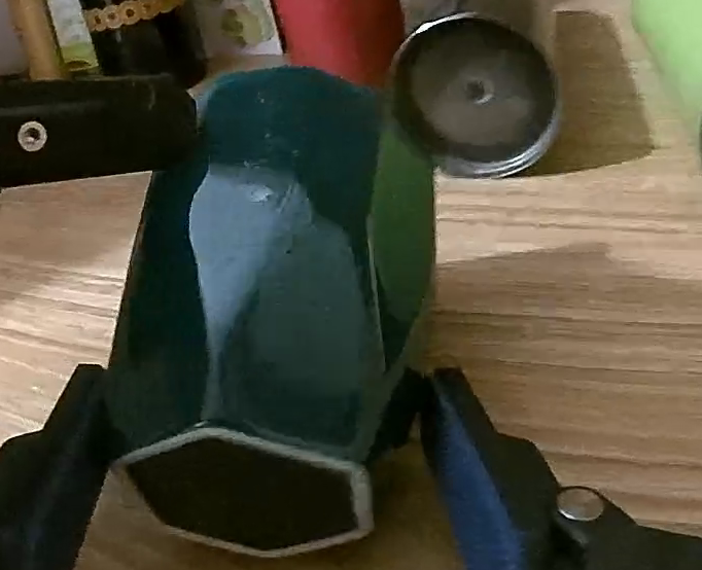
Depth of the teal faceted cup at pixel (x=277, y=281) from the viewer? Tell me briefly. The teal faceted cup at pixel (x=277, y=281) sits about 98 mm away.
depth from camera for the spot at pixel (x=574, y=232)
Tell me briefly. Roughly 199 mm from the viewpoint.
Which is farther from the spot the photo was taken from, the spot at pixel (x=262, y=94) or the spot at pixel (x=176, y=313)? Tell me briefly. My answer is the spot at pixel (x=262, y=94).
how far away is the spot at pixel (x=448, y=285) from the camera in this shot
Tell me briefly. Roughly 188 mm.
